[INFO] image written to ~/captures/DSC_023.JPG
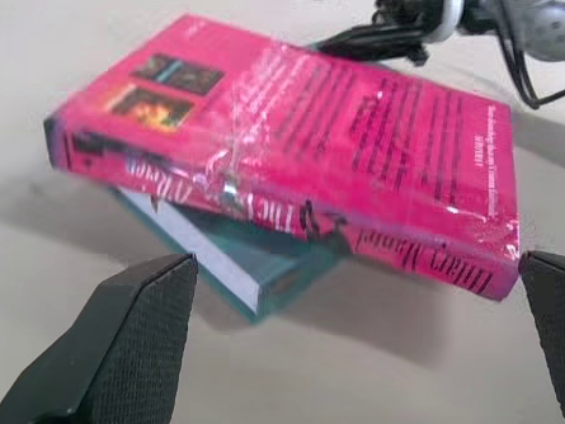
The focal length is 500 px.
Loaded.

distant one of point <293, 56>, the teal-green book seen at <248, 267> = point <293, 56>
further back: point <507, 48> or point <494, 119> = point <507, 48>
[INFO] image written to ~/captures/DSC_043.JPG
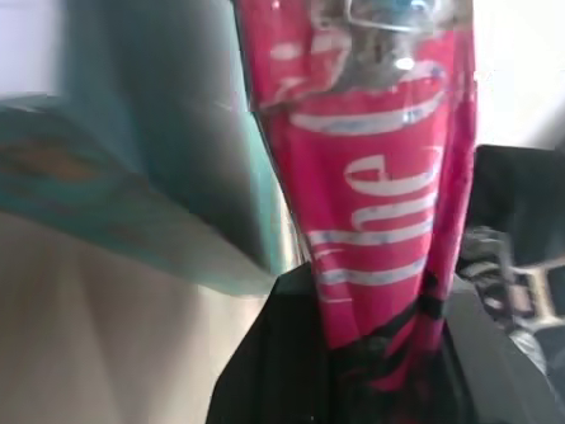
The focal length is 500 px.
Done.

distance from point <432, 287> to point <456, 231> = 0.3 inches
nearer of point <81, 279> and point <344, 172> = point <344, 172>
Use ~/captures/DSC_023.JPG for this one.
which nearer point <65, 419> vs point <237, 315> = point <65, 419>
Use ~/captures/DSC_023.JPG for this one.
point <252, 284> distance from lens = 9.3 inches
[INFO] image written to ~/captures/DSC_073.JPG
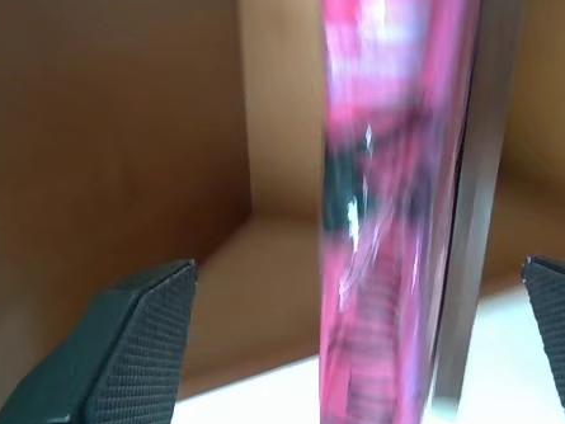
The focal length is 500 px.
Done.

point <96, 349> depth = 2.7 inches
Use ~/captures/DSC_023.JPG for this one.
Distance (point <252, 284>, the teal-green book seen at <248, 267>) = 0.3 inches
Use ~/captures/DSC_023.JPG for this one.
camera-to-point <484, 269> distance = 8.6 inches
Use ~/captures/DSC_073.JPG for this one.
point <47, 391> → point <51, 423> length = 0.2 inches
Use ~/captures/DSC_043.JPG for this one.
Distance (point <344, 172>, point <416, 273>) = 0.6 inches
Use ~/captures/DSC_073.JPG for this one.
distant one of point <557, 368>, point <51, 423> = point <557, 368>
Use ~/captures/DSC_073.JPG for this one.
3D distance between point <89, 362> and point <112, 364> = 0.1 inches
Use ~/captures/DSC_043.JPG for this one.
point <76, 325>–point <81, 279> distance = 0.4 inches
